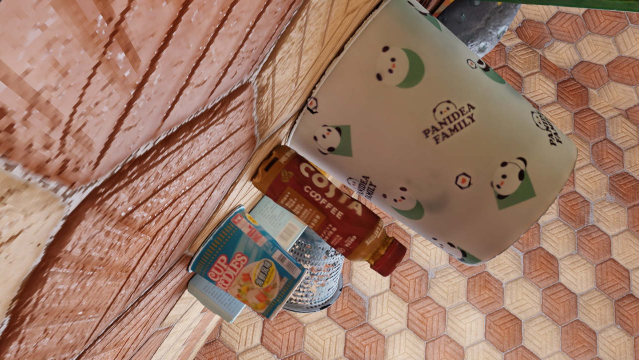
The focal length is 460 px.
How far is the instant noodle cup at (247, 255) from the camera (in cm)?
52.8
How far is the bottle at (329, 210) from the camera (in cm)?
48.9
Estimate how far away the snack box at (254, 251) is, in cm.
62.7
